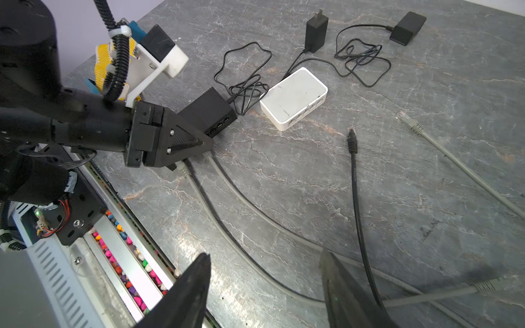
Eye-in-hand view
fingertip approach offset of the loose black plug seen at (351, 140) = 19.5 cm.
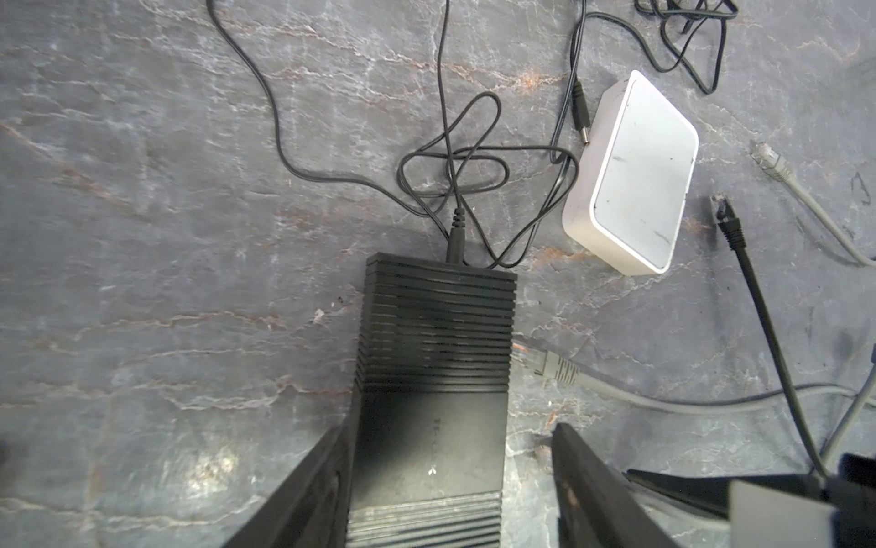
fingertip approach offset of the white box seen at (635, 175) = 12.4 cm.
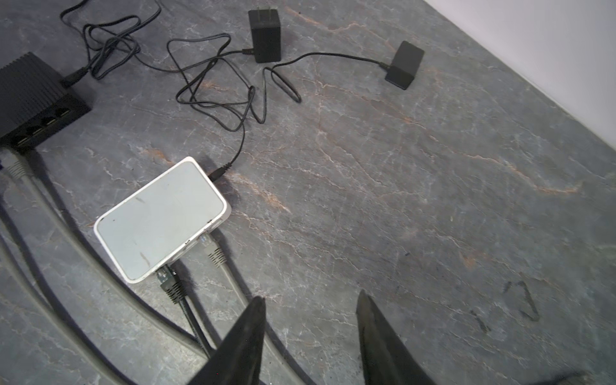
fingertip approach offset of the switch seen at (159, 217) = 11.2 cm.
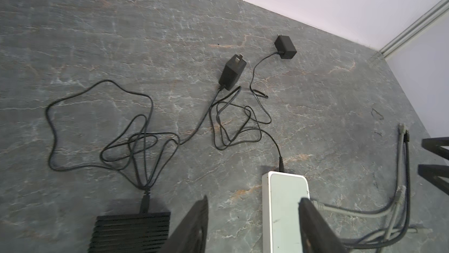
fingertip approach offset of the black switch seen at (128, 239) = 4.1 cm.
